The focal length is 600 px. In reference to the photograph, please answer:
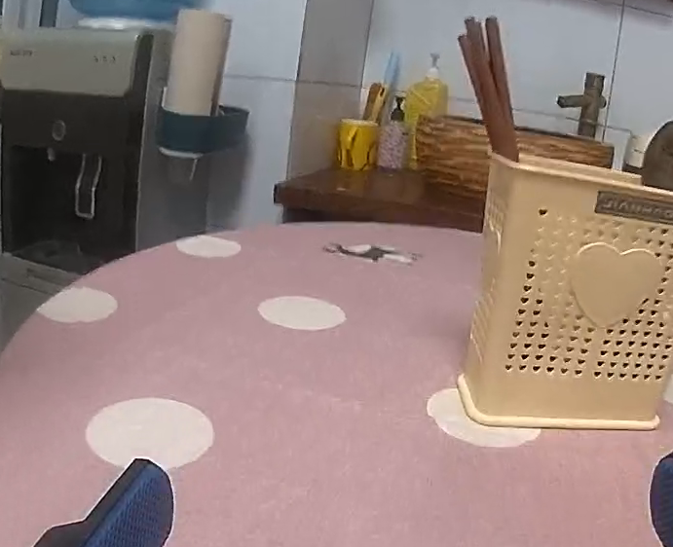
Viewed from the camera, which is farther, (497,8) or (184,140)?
(497,8)

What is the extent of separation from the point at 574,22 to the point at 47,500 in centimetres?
137.4

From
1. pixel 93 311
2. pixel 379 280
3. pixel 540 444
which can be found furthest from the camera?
pixel 379 280

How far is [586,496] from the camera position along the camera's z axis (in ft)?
0.902

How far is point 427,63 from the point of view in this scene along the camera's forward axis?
135.3 cm

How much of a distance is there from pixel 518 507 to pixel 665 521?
0.188 meters

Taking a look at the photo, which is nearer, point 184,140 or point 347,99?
point 184,140

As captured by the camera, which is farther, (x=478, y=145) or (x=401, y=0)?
(x=401, y=0)

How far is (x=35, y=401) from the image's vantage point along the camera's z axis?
1.036 ft

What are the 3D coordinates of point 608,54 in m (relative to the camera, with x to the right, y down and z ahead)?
(0.615, -0.515, 1.215)

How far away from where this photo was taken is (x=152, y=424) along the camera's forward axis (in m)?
0.312

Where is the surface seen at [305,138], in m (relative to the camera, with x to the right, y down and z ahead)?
(-0.064, -0.263, 1.150)

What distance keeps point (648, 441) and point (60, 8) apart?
120.7 cm

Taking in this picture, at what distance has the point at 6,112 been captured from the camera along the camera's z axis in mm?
930

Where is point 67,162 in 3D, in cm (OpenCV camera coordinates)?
(-46.6, -19.1, 94.3)

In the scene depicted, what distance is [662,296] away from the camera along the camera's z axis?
0.311 m

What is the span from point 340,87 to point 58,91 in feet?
2.028

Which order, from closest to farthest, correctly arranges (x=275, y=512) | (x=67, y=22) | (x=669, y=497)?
1. (x=669, y=497)
2. (x=275, y=512)
3. (x=67, y=22)

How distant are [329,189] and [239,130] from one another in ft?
0.634

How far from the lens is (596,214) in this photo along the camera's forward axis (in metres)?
0.297

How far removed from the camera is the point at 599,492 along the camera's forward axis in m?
0.279

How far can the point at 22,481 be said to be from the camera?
0.249 metres

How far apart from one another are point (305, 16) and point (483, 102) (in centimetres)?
78.9
